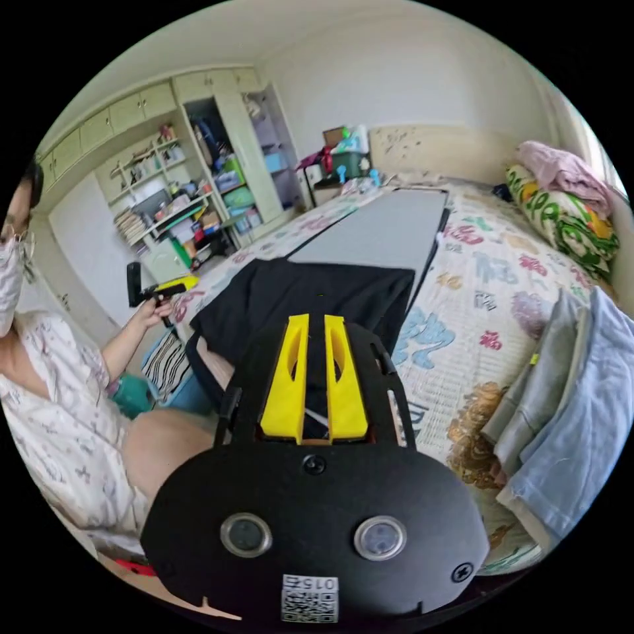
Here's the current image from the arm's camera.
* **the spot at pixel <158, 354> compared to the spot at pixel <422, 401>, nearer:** The spot at pixel <422, 401>
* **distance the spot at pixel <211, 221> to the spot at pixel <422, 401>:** 3.54 m
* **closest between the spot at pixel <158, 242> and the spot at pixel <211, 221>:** The spot at pixel <158, 242>
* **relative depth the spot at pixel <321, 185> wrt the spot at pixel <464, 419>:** 2.04 m
